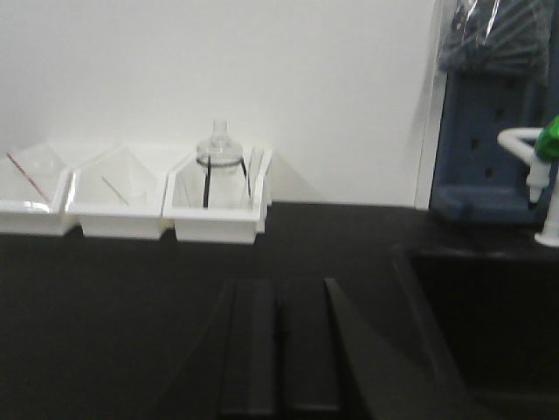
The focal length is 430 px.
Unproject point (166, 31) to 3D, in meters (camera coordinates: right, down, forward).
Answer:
(-0.216, -0.315, 0.831)

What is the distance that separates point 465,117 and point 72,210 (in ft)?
2.36

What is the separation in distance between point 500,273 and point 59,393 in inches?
25.98

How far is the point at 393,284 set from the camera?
24.65 inches

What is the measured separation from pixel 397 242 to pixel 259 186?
0.26 metres

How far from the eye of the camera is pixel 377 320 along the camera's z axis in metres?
0.54

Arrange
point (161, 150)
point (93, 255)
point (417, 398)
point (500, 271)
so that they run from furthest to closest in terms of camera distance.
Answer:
point (161, 150), point (500, 271), point (93, 255), point (417, 398)

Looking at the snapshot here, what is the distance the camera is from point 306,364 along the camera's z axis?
8.5 cm

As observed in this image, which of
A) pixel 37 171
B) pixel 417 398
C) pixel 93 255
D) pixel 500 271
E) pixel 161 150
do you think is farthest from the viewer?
pixel 161 150

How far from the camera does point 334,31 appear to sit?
0.82 metres

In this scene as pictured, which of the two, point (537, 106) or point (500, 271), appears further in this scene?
point (537, 106)

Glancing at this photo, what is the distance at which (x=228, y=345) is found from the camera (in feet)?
0.29

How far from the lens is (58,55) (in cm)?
84.9

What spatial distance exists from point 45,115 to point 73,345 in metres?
0.57

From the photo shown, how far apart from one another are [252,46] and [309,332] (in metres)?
0.81

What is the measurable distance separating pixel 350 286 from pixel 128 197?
488mm

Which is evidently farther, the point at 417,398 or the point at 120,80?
the point at 120,80

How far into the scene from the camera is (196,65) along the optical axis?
851mm

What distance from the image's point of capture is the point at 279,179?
93.0 centimetres

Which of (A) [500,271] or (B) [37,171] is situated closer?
(A) [500,271]

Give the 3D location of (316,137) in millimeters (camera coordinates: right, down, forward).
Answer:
(77, -120, 892)

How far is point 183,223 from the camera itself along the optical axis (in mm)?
702

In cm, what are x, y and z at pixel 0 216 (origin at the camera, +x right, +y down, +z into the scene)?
(-44.0, 3.3, 68.7)
